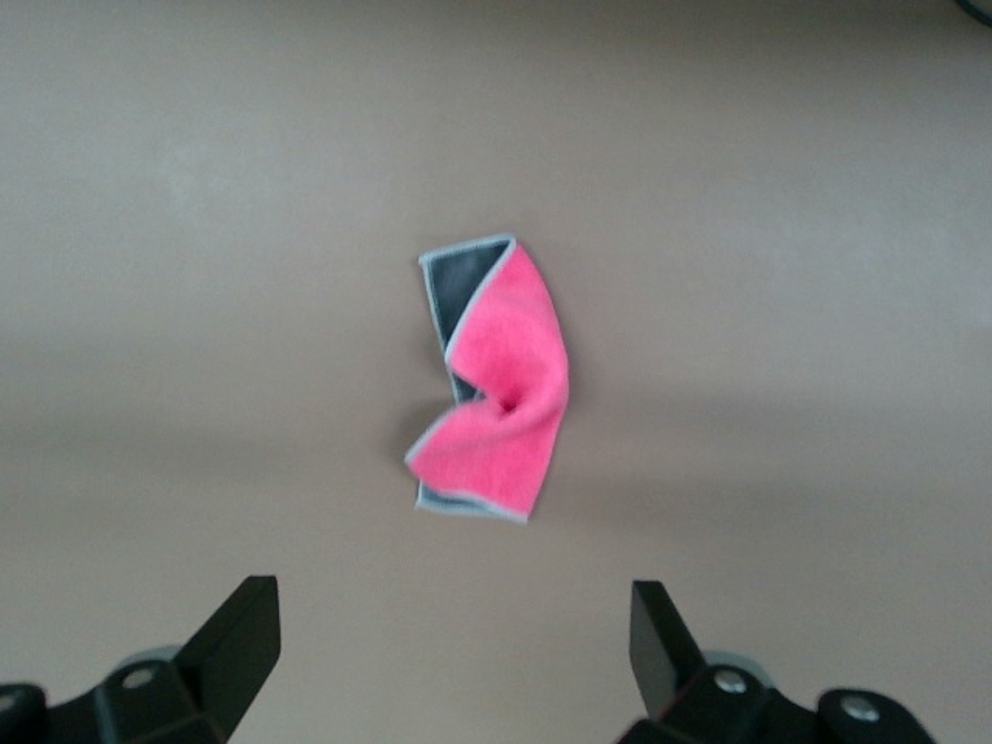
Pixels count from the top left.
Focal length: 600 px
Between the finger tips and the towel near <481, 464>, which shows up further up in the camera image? the towel near <481, 464>
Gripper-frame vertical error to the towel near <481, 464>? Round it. down 5 cm
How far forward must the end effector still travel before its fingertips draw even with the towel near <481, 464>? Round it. 33 cm
